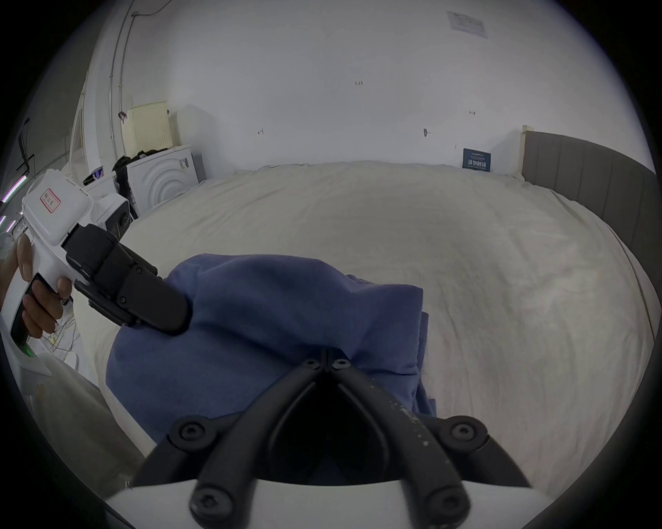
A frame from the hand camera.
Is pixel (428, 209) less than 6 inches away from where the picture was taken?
no
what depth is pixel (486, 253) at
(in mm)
Close to 190 millimetres.
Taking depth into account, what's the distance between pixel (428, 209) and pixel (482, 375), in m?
Somewhere around 0.274 metres.
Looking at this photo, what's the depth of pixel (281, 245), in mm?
247 millimetres.
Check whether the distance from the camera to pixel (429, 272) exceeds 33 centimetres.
no
